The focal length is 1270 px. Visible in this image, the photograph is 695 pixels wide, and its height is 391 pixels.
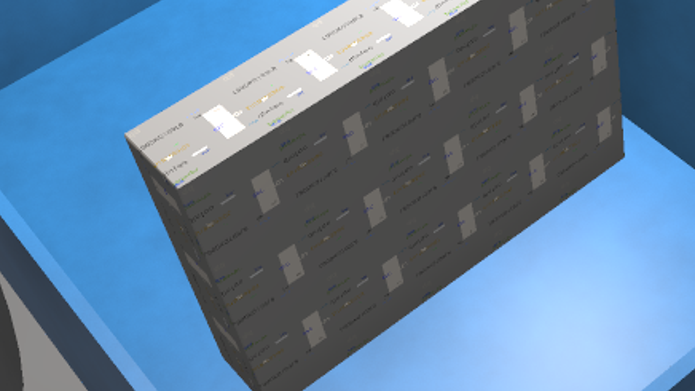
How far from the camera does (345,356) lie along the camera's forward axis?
2.534 ft

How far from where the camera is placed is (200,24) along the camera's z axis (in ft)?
3.257

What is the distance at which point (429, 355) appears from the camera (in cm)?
77.4

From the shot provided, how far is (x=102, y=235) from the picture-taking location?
2.857 feet

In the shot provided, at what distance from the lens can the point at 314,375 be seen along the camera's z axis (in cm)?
76.4

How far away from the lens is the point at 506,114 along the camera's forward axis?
0.744 m

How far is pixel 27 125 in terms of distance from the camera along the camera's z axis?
94.8cm

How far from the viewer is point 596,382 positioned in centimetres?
74.5

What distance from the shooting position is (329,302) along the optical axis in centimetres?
73.7
